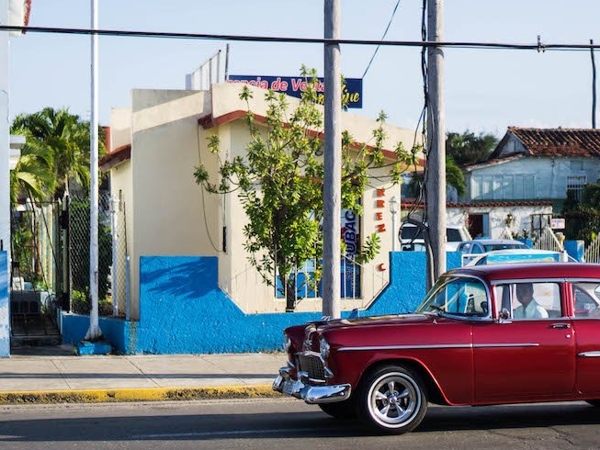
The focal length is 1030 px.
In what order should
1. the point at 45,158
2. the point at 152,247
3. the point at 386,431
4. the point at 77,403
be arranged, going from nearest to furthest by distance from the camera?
the point at 386,431
the point at 77,403
the point at 152,247
the point at 45,158

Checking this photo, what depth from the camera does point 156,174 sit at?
66.0 feet

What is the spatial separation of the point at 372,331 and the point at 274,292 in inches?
350

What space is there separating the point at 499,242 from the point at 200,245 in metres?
11.0

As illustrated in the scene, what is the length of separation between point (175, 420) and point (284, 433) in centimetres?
161

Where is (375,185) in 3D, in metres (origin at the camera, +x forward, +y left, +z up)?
(18.98, -1.38, 0.73)

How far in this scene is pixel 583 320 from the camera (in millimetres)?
9930

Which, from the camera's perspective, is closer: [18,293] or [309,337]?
[309,337]

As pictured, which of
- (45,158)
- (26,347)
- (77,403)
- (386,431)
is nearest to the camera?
(386,431)

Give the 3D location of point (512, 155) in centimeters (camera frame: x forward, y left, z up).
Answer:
(4581, -944, 309)

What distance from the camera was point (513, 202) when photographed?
42546 millimetres

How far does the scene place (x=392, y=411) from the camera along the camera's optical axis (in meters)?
9.70

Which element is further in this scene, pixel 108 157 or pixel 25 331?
pixel 108 157

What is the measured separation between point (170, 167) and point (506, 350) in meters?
11.7

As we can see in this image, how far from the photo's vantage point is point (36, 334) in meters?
18.0

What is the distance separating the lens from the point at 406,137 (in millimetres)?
18761

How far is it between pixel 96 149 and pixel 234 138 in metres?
3.18

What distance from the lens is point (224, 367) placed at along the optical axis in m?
14.9

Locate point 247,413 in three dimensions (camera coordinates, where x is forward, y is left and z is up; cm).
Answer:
(1155, 59, -211)

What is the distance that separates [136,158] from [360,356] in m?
11.4

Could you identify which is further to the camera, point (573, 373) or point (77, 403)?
point (77, 403)

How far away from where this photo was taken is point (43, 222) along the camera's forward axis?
77.6ft

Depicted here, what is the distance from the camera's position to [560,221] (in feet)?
102
